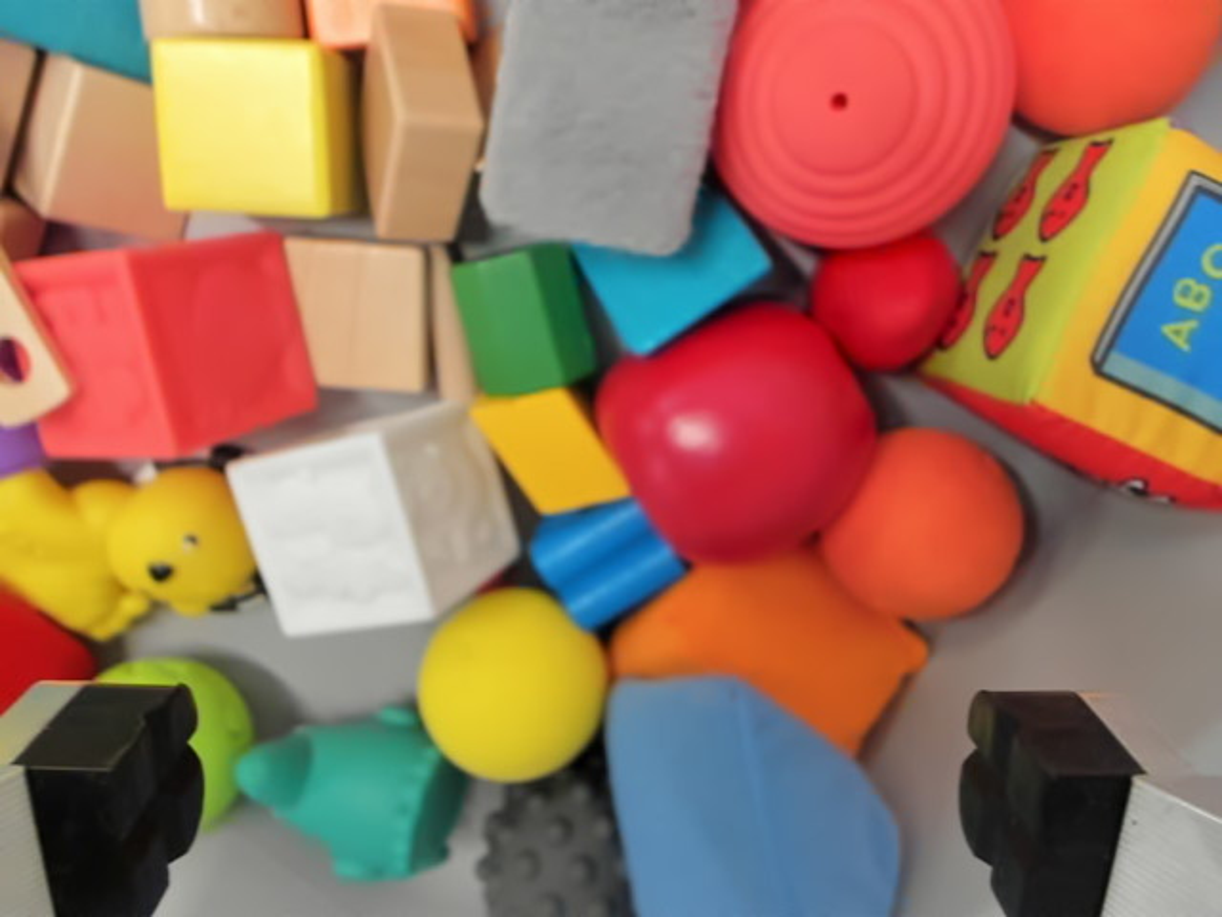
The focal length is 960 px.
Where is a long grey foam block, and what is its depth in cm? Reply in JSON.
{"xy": [608, 85], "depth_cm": 22.9}
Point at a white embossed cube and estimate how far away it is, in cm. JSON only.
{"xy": [379, 520], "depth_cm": 27.1}
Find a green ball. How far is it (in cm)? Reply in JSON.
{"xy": [222, 736], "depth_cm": 32.1}
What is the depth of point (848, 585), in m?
0.304
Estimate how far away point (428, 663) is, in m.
0.312
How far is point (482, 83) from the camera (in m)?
0.279
